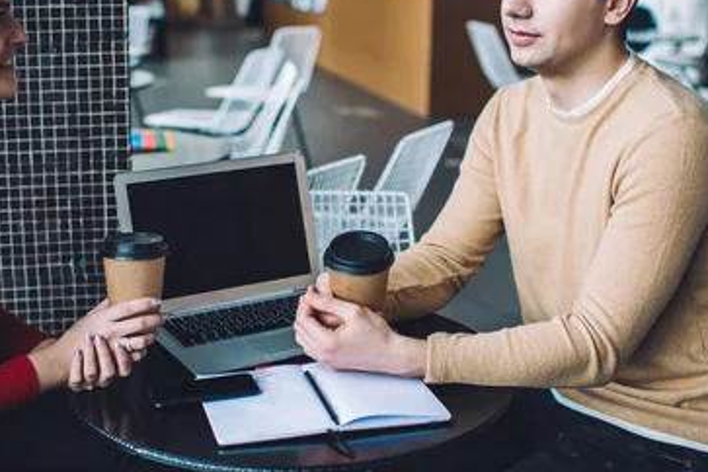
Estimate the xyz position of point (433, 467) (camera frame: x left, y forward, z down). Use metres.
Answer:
(-0.14, 1.96, 0.40)

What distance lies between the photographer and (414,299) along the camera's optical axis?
1.99 meters

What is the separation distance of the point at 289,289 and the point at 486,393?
0.44 m

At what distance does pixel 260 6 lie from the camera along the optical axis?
50.9 ft

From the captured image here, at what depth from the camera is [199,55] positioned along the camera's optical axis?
12309 millimetres

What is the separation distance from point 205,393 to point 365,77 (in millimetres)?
8626

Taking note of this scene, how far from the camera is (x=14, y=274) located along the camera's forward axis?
9.36 feet

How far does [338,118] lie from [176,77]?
100 inches

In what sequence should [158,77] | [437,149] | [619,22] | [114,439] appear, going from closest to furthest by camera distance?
[114,439], [619,22], [437,149], [158,77]

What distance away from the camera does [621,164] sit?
1.72 meters

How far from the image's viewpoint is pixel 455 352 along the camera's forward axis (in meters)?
1.65

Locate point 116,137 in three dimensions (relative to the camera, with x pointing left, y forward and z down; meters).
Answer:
(0.59, 2.80, -0.25)

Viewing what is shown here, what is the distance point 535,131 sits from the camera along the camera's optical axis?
6.24ft

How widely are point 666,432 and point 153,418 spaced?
0.78 metres

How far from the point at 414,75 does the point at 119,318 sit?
24.2ft

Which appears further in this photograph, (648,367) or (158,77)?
(158,77)

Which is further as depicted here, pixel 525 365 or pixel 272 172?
pixel 272 172

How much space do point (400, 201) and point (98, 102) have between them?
0.79 m

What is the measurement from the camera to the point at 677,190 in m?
1.67

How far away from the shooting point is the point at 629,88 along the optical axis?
5.82 ft

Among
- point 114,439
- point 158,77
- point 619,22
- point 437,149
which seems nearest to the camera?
point 114,439

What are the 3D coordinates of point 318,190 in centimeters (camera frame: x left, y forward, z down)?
(9, 297, -12)
